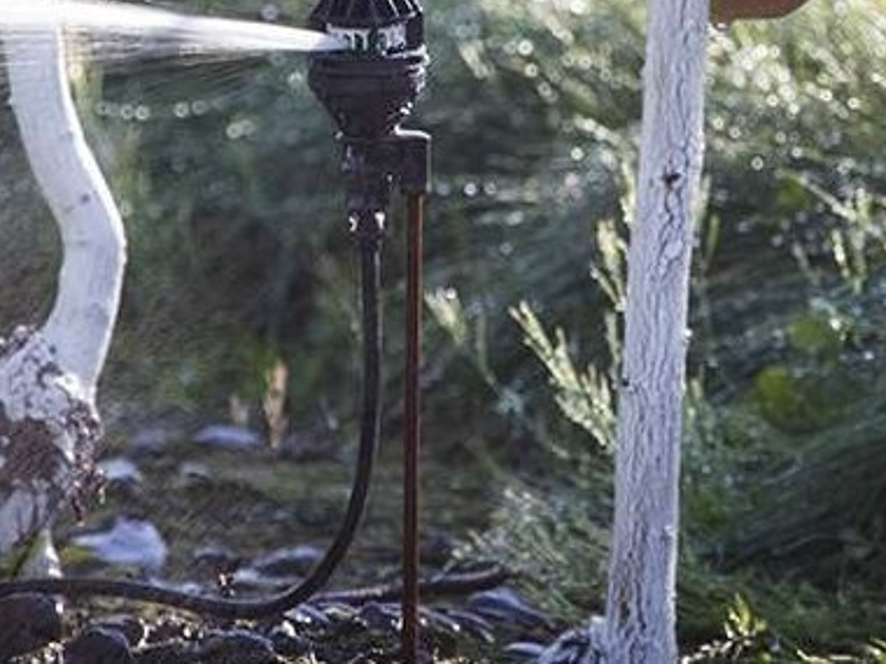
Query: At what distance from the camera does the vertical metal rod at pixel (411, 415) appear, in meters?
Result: 1.32 meters
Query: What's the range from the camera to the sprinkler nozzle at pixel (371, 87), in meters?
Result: 1.30 meters
